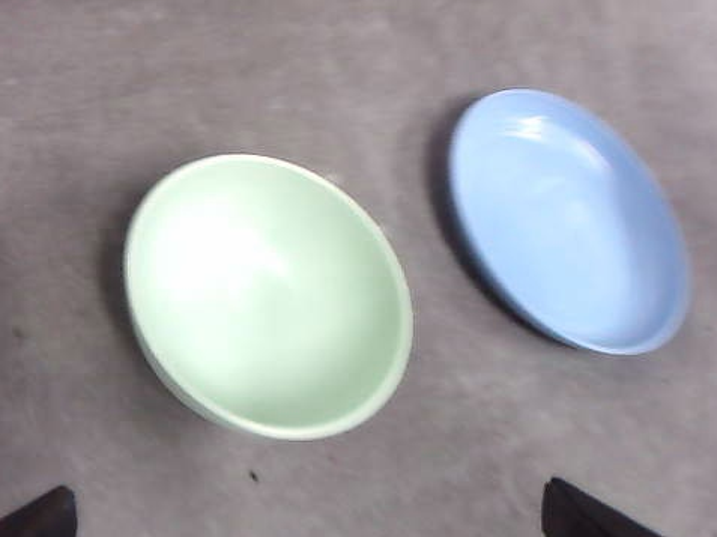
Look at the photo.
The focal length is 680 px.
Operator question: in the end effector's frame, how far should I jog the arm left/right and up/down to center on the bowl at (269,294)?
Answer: Move the gripper 2.3 cm left and 3.2 cm down.
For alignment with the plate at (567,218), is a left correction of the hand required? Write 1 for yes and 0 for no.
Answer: 0
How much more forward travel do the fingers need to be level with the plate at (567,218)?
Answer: Roughly 39.3 cm.
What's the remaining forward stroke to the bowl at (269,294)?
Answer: Roughly 23.6 cm ahead of the tips.
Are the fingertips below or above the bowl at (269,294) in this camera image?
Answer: In the camera image, the fingertips are below the bowl at (269,294).
